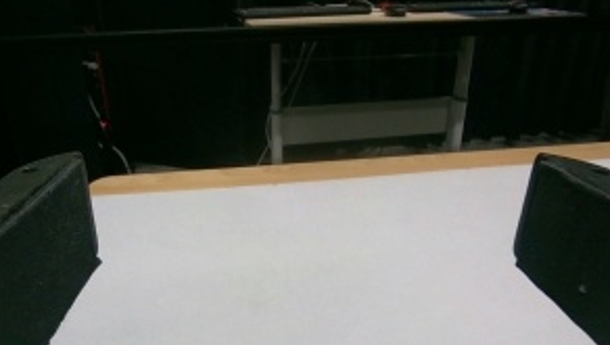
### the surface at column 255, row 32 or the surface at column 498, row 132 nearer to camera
surface at column 255, row 32

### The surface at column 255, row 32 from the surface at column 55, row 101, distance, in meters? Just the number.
0.70

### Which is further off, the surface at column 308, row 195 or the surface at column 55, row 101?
surface at column 55, row 101

